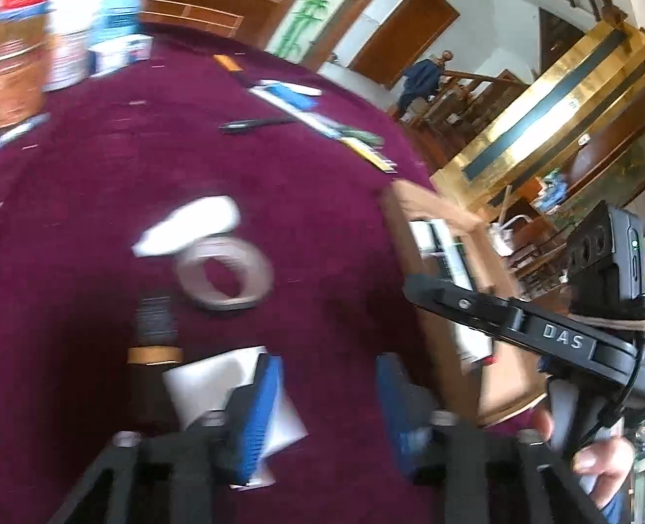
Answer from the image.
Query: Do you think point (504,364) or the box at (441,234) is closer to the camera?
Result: point (504,364)
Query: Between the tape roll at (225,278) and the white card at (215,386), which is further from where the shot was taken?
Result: the tape roll
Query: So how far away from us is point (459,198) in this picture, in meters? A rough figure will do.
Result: 2.07m
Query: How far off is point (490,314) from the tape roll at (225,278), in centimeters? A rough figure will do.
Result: 17cm
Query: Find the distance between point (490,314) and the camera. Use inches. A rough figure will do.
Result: 5in
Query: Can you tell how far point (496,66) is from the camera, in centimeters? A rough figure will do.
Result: 383cm
